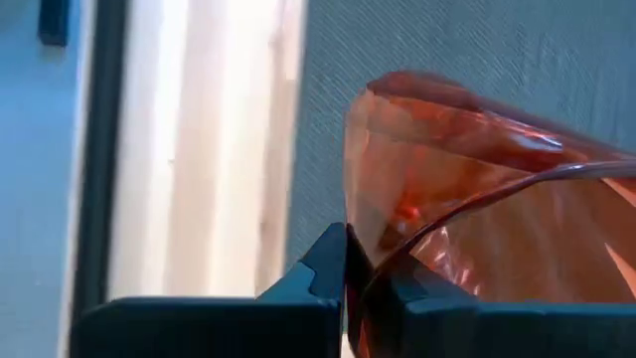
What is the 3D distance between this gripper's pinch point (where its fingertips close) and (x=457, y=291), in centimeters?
5.1

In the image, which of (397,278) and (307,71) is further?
(307,71)

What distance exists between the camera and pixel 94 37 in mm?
278

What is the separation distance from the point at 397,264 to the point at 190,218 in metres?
0.258

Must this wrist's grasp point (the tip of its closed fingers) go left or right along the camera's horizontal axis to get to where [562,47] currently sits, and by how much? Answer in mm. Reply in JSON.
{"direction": "right", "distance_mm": 201}

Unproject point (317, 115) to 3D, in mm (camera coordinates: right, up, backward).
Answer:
(-3, 59, -286)

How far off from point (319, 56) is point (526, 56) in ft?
0.593

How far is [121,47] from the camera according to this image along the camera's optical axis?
0.286 m

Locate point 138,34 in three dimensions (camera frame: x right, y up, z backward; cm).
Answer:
(-16.5, 13.4, -28.8)

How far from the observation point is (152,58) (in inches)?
11.36

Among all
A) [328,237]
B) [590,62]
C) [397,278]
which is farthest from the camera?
[590,62]

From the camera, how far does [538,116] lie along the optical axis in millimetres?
278

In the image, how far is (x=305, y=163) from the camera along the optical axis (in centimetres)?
28.7

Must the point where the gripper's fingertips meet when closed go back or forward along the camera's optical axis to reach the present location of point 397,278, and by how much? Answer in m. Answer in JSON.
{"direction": "back", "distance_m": 0.044}

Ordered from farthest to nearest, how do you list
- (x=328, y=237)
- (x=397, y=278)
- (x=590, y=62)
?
(x=590, y=62), (x=328, y=237), (x=397, y=278)

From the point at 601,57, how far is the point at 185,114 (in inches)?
14.51

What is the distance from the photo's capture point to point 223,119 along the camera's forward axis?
28.9 centimetres

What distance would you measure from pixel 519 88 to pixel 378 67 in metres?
0.124

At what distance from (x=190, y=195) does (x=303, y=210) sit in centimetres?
10.4

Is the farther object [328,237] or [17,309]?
[17,309]

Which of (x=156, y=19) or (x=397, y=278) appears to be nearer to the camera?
(x=397, y=278)

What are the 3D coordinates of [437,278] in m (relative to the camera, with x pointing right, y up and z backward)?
(0.024, -0.020, -0.066)

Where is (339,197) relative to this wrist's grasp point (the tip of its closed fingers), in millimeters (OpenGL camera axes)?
(6, 6, -177)

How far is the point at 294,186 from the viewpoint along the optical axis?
0.288 meters

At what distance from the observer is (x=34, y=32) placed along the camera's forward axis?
29.0 centimetres

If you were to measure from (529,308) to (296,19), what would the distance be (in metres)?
0.300

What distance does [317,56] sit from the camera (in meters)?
0.285
